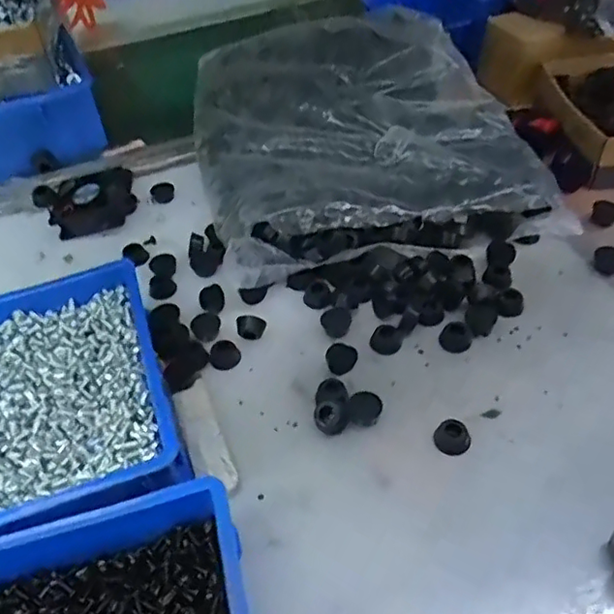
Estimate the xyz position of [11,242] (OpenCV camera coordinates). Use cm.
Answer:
(-28.8, -6.3, 58.4)

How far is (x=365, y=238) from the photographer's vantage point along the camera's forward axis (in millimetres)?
519

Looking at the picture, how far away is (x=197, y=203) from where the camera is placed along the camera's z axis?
0.609m

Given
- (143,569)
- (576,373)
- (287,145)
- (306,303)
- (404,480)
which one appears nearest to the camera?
(143,569)

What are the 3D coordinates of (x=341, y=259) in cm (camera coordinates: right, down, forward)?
(3.0, -4.2, 52.6)

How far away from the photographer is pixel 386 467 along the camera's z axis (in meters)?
0.408

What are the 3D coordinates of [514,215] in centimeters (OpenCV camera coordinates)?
(18.3, -8.1, 53.0)

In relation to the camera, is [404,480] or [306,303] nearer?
[404,480]

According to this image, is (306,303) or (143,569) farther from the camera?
(306,303)

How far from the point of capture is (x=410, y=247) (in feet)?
1.710

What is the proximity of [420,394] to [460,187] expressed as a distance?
197 millimetres

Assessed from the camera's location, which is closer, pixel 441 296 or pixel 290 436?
pixel 290 436

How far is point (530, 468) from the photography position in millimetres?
404

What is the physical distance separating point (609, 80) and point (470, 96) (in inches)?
5.13

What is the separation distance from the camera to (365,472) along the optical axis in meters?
0.407

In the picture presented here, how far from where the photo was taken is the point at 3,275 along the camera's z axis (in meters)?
0.560

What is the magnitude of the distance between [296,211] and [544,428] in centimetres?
25.0

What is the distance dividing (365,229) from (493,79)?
0.302 m

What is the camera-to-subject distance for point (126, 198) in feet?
1.986

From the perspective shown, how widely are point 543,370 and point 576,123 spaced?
0.244m

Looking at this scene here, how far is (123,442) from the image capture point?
0.383 meters

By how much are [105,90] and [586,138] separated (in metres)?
0.621

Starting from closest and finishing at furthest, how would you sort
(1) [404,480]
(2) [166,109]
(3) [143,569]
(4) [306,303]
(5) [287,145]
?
1. (3) [143,569]
2. (1) [404,480]
3. (4) [306,303]
4. (5) [287,145]
5. (2) [166,109]
